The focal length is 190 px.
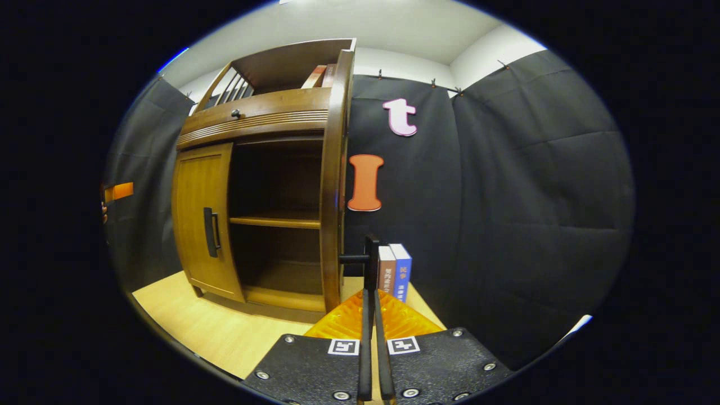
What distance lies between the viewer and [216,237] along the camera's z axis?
356 millimetres

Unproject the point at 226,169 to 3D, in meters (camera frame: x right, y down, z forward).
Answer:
(-0.343, -0.107, 0.358)

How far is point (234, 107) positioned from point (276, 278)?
0.67 meters

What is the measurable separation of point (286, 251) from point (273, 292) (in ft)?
1.00

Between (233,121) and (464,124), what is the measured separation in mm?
1104

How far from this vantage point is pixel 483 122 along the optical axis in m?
0.69

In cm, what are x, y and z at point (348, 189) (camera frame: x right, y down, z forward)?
(-6.0, -9.0, 84.8)

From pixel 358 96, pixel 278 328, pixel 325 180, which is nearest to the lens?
pixel 325 180

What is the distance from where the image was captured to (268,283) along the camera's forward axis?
51.8 centimetres

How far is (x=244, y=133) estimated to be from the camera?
0.34 metres

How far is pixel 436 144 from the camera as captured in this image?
868 mm

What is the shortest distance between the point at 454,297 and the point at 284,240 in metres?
0.94

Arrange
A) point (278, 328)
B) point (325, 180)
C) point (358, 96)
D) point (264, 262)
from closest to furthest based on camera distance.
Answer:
point (325, 180), point (278, 328), point (264, 262), point (358, 96)

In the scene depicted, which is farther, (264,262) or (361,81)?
(361,81)

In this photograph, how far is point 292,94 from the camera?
35.3 centimetres

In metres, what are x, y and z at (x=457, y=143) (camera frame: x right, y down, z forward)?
(0.549, -0.406, 0.864)

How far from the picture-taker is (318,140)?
39.6 centimetres

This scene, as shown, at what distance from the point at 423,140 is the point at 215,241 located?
1.02 meters

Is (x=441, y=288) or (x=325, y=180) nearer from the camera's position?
(x=325, y=180)

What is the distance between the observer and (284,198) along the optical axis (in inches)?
29.55

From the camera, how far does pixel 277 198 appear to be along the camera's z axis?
748mm

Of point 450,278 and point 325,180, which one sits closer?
point 325,180

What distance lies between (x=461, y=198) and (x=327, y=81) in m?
0.89
